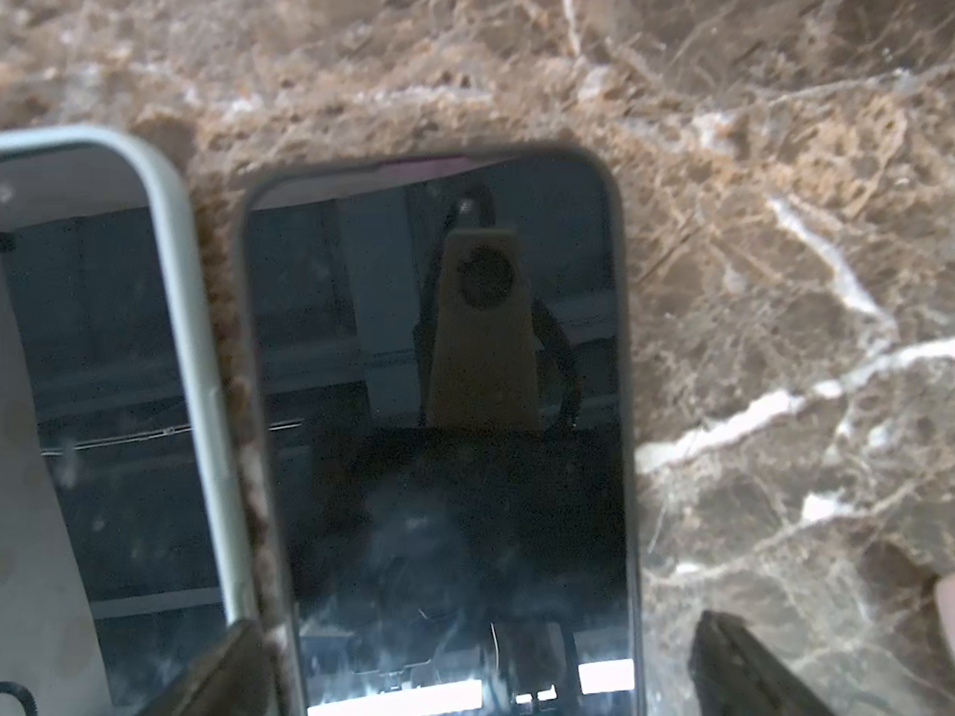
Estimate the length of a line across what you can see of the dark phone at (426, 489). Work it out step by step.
True span ≈ 7.7 cm
Opposite edges: (270, 499), (630, 477)
Span in the image = √((630 - 270)² + (499 - 477)²) = 361 px
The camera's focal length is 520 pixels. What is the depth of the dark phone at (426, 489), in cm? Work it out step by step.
Depth = focal length × true span / span in the image = 520 × 7.7 / 361 = 11.1 cm
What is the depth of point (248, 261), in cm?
10.0
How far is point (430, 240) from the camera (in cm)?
10.2
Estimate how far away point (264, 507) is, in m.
0.110
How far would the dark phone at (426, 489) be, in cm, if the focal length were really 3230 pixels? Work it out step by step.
Depth = focal length × true span / span in the image = 3230 × 7.7 / 361 = 68.9 cm
